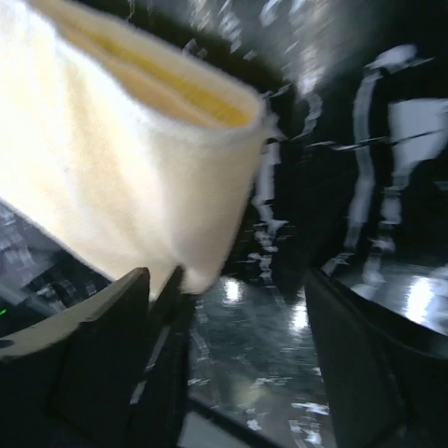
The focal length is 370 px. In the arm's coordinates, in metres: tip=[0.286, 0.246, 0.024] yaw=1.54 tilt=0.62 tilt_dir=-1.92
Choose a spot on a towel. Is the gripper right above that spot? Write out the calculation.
Towel: at (111, 137)
Going straight down, the gripper lands at: (251, 248)
Error right in the picture ≈ -0.050 m
Error up in the picture ≈ 0.048 m
Picture right, in the arm's axes = (cos(yaw), sin(yaw)) = (cos(1.54), sin(1.54)) = (0.031, 1.000)
Picture up, in the arm's axes = (-sin(yaw), cos(yaw)) = (-1.000, 0.031)
Move = error right × picture right + error up × picture up = -0.050 × (0.031, 1.000) + 0.048 × (-1.000, 0.031) = (-0.050, -0.049) m
New position = tip + move = (0.286, 0.246) + (-0.050, -0.049) = (0.236, 0.197) m
Distance to move = √((-0.050)² + (-0.049)²) = 0.070 m
Lined up (within 0.02 m)? 0.070 ≥ 0.02, so no
